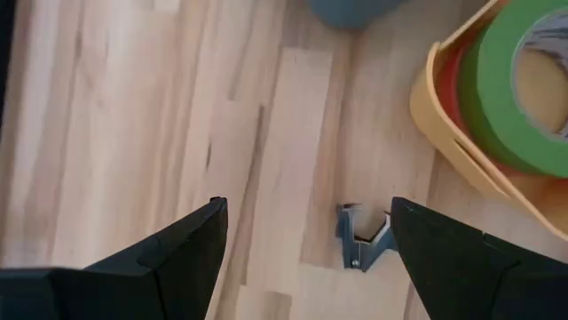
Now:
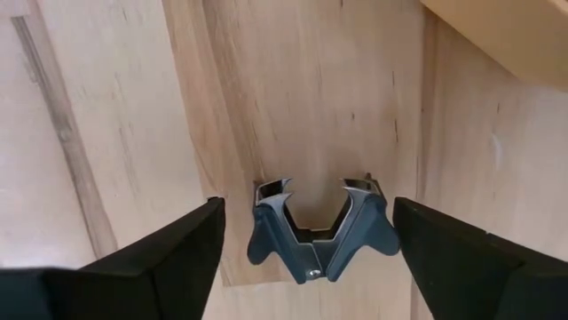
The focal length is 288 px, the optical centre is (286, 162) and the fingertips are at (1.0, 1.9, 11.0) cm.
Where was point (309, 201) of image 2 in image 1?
[361, 224]
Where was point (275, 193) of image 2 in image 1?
[350, 207]
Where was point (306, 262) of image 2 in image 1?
[353, 254]
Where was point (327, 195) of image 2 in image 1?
[370, 223]
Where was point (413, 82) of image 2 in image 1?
[426, 179]
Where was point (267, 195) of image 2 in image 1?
[346, 207]
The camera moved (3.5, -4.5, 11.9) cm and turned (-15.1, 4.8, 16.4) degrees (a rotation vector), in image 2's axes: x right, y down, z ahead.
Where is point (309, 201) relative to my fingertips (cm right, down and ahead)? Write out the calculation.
In image 1: (361, 224)
Lens distortion: small
Without the rotation = (361, 224) rotated by (15.1, -4.8, -16.4) degrees = (338, 128)
Disparity in y = 128 - 201 = -73 px
Pixels from centre = 128 - 162 = -34 px
Depth = (focal length * move down - pixels from centre * move ahead) / disparity = (288 * (-4.5) - (-34) * 11.9) / (-73) = (-1296 - (-404.6)) / (-73) = -891.4 / (-73) = 12.2 cm
Right of the camera = (x - centre x) * depth / focal length = (309 - 286) * 12.2 / 288 = 1.0 cm
Down from the camera = (y - centre y) * depth / focal length = (201 - 162) * 12.2 / 288 = 1.7 cm
From the fingertips = (right, down, depth) - fingertips = (1.0, 1.7, 12.2) - (1.0, 1.9, 11.0) = (0.0, -0.2, 1.2) cm
Between the fingers? maybe
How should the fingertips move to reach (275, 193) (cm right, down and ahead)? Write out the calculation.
In image 1: (350, 207)
Lens distortion: small
Without the rotation = (350, 207) rotated by (15.1, -4.8, -16.4) degrees = (324, 115)
Disparity in y = 115 - 193 = -78 px
Pixels from centre = 115 - 162 = -47 px
Depth = (focal length * move down - pixels from centre * move ahead) / disparity = (288 * (-4.5) - (-47) * 11.9) / (-78) = (-1296 - (-559.3)) / (-78) = -736.7 / (-78) = 9.4 cm
Right of the camera = (x - centre x) * depth / focal length = (275 - 286) * 9.4 / 288 = -0.4 cm
Down from the camera = (y - centre y) * depth / focal length = (193 - 162) * 9.4 / 288 = 1.0 cm
From the fingertips = (right, down, depth) - fingertips = (-0.4, 1.0, 9.4) - (1.0, 1.9, 11.0) = (-1.4, -0.9, -1.6) cm
Between the fingers? maybe
